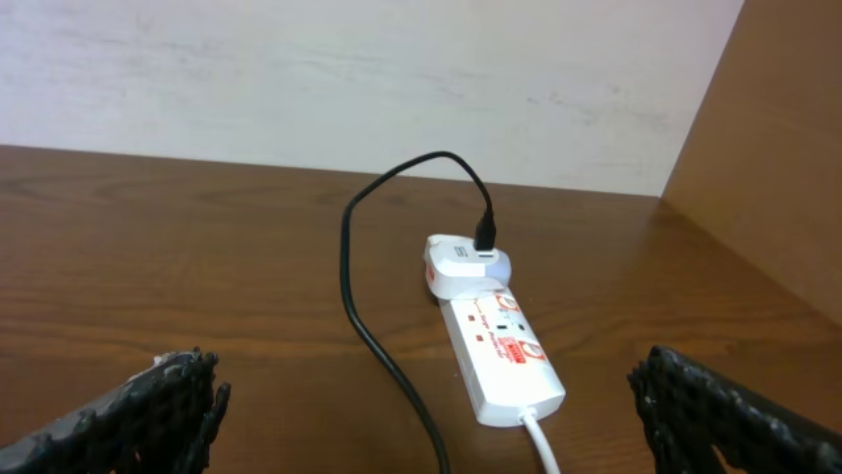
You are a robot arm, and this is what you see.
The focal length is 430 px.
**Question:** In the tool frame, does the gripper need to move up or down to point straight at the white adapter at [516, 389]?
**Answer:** down

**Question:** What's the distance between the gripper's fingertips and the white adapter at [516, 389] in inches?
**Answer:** 8.3

